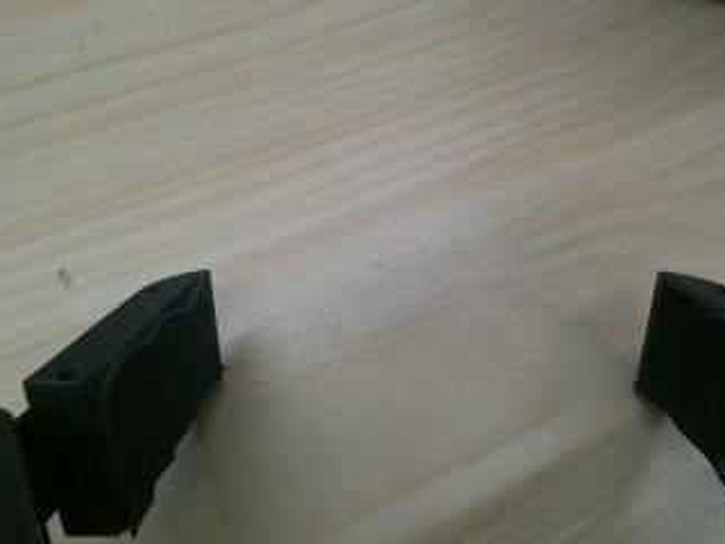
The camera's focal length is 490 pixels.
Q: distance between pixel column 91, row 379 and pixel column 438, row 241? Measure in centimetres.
7.6
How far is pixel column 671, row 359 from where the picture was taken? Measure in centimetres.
7.9
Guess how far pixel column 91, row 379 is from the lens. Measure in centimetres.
6.0
